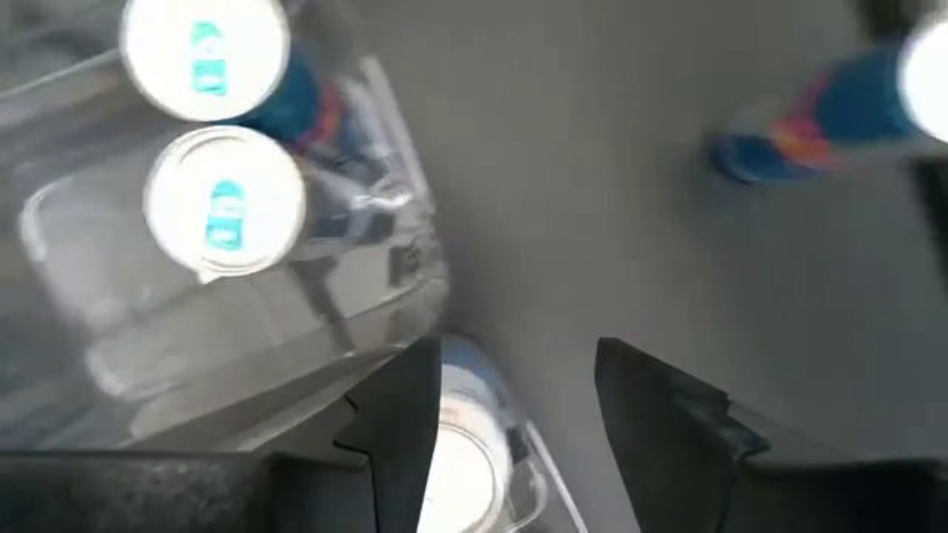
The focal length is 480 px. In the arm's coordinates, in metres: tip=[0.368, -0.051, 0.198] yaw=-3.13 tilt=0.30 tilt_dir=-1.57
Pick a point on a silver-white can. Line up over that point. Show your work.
Silver-white can: at (467, 453)
Going straight down, the gripper lands at: (490, 280)
Error right in the picture ≈ -0.014 m
Error up in the picture ≈ -0.059 m
Picture right, in the arm's axes = (cos(yaw), sin(yaw)) = (cos(-3.13), sin(-3.13)) = (-1.000, -0.012)
Picture up, in the arm's axes = (-sin(yaw), cos(yaw)) = (0.012, -1.000)
Move = error right · picture right + error up · picture up = -0.014 · (-1.000, -0.012) + (-0.059) · (0.012, -1.000) = (0.013, 0.059) m
New position = tip + move = (0.368, -0.051) + (0.013, 0.059) = (0.381, 0.008) m
Length of the move = √(0.013² + 0.059²) = 0.060 m
Lined up before moving (within 0.02 m)? 0.060 ≥ 0.02, so no
